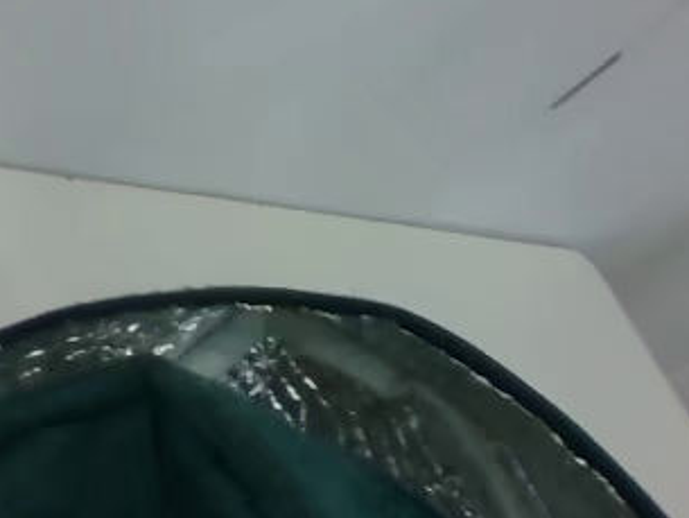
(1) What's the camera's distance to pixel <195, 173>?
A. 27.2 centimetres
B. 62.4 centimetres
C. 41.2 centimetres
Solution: B
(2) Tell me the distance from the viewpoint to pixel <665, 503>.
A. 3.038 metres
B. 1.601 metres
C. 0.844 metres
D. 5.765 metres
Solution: C
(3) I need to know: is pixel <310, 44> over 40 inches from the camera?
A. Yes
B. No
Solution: B
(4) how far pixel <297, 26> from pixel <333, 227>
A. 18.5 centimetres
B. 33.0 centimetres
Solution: A
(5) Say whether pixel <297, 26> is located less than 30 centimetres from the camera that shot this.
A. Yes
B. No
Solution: B
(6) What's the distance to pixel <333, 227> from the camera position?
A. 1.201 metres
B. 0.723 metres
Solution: B
